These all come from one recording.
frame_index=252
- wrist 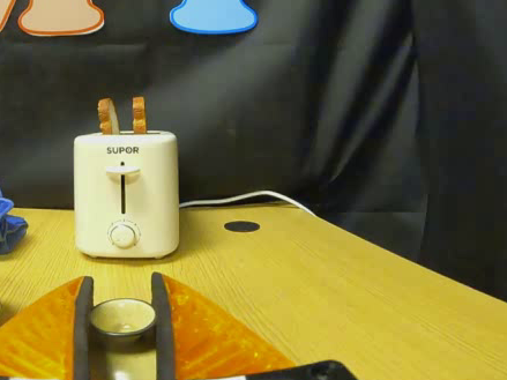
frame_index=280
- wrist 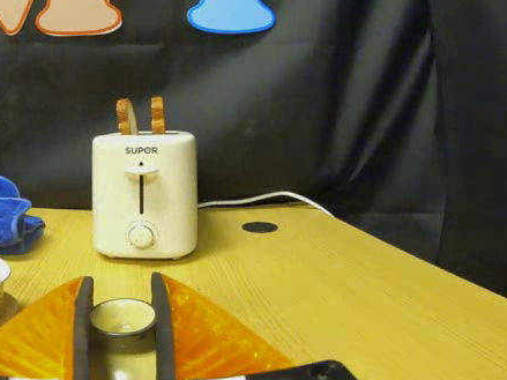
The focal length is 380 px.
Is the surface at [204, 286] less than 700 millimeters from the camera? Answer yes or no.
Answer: yes
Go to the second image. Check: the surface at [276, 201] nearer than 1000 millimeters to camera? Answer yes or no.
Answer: yes
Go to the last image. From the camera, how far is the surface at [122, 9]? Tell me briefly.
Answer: 556 millimeters from the camera.
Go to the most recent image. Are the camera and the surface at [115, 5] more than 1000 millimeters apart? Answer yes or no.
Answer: no
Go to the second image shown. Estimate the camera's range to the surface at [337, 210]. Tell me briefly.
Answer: Around 755 millimeters.
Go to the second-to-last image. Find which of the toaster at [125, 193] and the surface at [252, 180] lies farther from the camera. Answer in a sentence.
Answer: The surface at [252, 180] is the farther one.
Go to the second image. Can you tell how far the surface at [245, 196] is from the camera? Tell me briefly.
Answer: Somewhere near 713 millimeters.
